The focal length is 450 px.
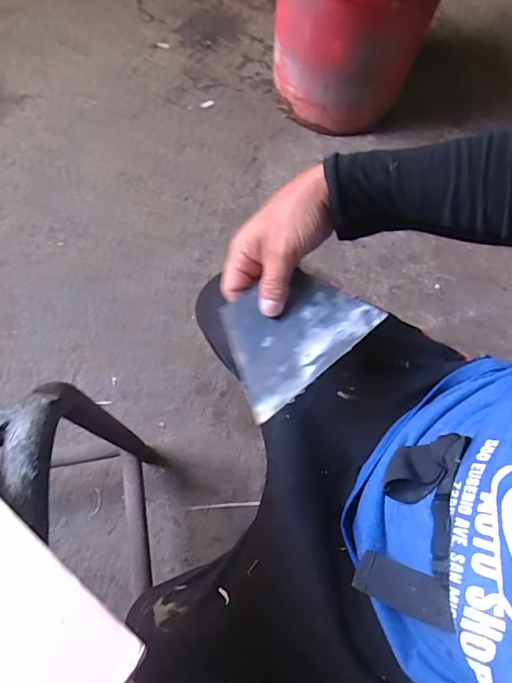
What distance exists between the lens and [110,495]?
0.701 m

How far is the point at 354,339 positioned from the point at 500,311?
1.886 ft

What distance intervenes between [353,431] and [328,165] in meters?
0.280

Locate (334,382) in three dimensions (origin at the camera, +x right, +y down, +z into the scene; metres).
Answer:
(0.086, 0.045, 0.489)

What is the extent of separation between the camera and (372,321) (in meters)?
0.400

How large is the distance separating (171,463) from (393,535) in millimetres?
420

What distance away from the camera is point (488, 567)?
0.270 meters

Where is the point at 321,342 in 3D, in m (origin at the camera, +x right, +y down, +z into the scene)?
(0.058, 0.001, 0.396)

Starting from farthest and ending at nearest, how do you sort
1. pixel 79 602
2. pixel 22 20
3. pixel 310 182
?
1. pixel 22 20
2. pixel 310 182
3. pixel 79 602

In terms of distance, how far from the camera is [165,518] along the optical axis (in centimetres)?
69.5

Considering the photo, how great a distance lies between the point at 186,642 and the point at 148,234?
0.655 metres

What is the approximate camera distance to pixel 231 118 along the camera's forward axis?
0.927 metres

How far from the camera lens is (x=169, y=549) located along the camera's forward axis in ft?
2.235

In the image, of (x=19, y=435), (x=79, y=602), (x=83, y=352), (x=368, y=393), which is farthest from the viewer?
(x=83, y=352)

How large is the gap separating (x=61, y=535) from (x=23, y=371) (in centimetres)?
27.3

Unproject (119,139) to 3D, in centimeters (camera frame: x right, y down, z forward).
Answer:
(-27.6, -40.9, 90.6)

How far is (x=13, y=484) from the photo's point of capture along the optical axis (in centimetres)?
24.1

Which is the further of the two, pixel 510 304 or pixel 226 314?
pixel 510 304

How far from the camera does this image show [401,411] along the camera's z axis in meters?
0.486

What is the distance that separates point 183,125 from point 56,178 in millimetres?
278

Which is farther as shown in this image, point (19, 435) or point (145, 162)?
point (145, 162)

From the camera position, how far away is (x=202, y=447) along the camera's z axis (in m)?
0.730

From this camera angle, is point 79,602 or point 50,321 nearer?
point 79,602
